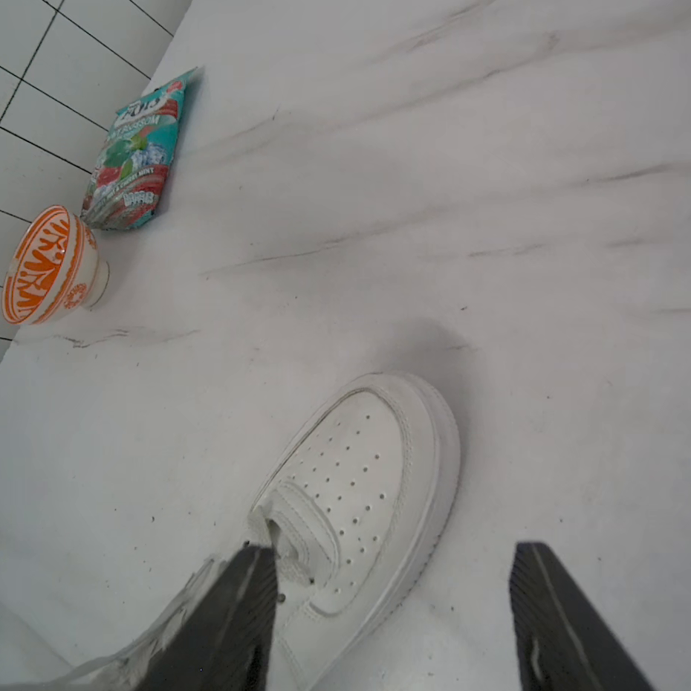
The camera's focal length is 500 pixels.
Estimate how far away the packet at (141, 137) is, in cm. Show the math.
Actual size: about 14.9 cm
Endpoints: (111, 228), (158, 88)
Apparent size = sqrt((158 - 111)^2 + (228 - 88)^2) = 148 px
Depth = focal length * actual size / apparent size = 500 * 14.9 / 148 = 50.3 cm
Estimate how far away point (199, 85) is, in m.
0.530
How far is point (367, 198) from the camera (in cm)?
35.4
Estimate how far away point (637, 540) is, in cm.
21.1
